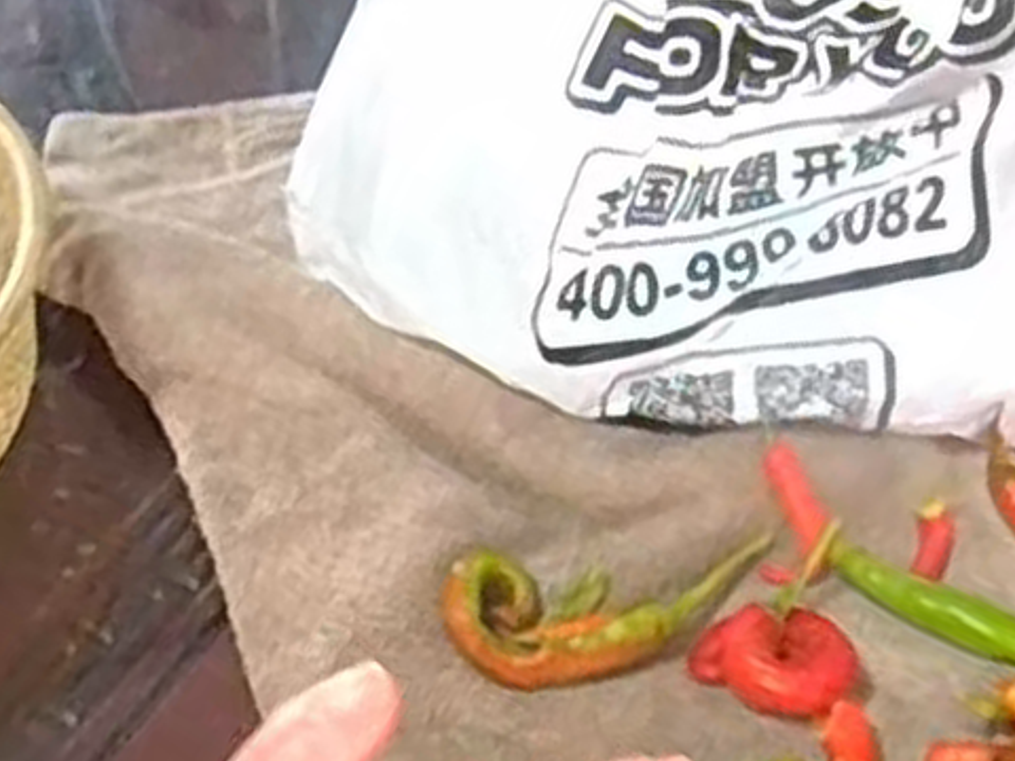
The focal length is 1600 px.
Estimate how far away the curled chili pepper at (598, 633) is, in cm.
40.9
